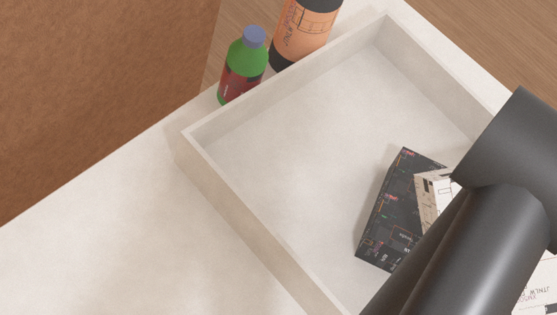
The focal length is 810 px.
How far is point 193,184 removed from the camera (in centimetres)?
108.6

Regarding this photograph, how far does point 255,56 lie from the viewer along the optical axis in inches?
42.24

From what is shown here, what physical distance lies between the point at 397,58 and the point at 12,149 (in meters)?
0.754

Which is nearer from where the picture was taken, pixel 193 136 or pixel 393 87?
pixel 193 136

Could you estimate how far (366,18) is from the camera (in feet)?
4.321

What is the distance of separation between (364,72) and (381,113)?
0.078 meters

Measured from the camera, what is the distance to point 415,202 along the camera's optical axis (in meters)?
1.071

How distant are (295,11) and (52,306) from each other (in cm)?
49.7

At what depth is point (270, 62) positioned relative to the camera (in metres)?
1.217

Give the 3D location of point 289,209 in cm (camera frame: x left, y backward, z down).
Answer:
(-1.5, -109.5, 7.0)

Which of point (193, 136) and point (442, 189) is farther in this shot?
point (193, 136)

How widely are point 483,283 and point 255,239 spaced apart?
0.586 m

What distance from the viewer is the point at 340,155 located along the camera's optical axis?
116.1 cm

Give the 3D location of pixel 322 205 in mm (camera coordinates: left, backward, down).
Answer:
(-61, -1111, 65)

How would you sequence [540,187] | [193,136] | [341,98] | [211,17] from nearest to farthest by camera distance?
[540,187], [193,136], [341,98], [211,17]

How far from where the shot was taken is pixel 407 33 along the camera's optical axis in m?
1.215

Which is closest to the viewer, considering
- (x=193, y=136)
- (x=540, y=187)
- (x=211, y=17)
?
(x=540, y=187)

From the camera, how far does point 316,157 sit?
1.149 m

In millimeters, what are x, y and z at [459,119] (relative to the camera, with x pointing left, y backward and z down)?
(-273, -1224, -57)

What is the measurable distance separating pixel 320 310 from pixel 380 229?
0.432 ft

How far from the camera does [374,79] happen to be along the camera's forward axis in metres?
1.250

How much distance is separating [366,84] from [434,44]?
0.161 meters
